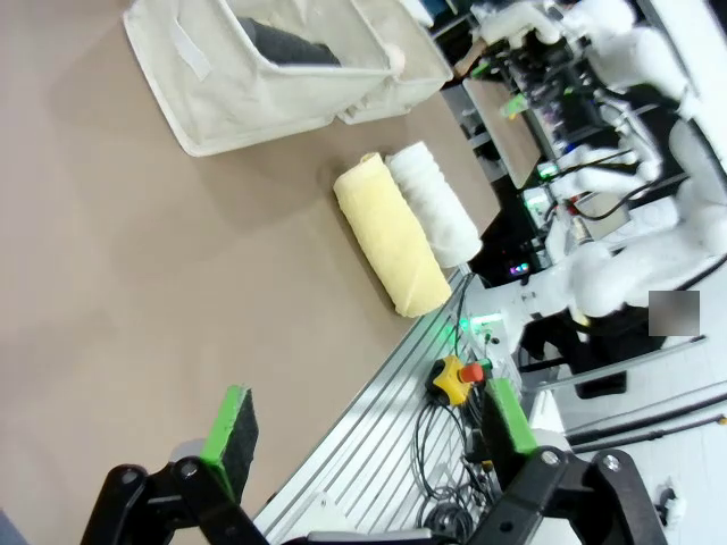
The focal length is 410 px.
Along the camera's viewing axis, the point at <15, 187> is 23.5 centimetres out.
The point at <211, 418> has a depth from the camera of 32.0 centimetres.
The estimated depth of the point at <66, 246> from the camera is 26.4 centimetres.
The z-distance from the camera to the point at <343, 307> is 49.3 centimetres.
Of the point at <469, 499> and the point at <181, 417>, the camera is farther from the point at <469, 499>.
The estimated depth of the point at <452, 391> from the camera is 80.1 centimetres.
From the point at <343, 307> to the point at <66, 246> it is 31.5 centimetres.
